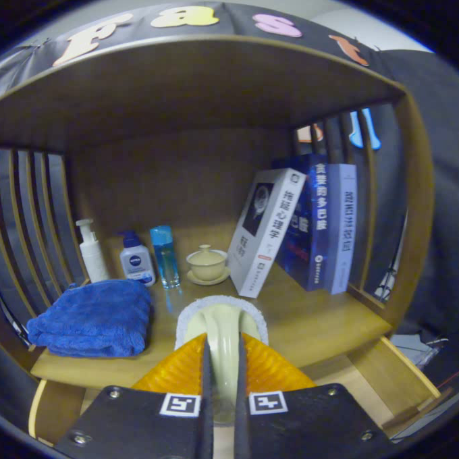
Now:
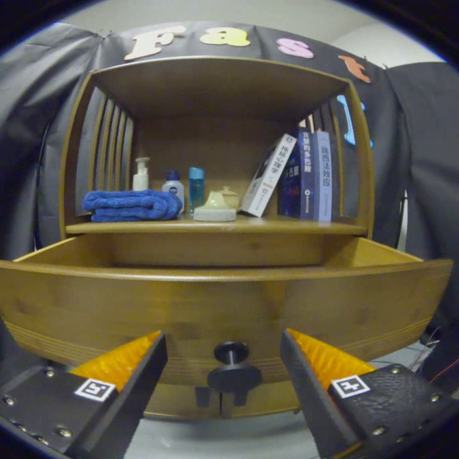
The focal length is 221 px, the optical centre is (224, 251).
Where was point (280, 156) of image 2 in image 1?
[282, 210]
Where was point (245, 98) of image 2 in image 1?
[218, 107]
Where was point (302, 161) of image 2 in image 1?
[314, 214]
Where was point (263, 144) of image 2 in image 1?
[248, 168]
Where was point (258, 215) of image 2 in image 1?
[253, 297]
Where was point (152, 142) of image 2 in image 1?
[95, 184]
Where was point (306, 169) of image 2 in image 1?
[320, 226]
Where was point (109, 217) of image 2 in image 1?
[69, 350]
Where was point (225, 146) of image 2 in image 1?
[195, 177]
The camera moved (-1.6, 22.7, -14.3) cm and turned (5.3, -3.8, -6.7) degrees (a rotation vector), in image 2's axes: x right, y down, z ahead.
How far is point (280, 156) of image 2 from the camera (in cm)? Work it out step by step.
Same point in image 1: (282, 210)
Lens distortion: too large to triangulate
Depth ~ 47.3 cm
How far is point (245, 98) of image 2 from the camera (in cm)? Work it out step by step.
Same point in image 1: (218, 107)
Lens distortion: too large to triangulate
Depth ~ 45.3 cm
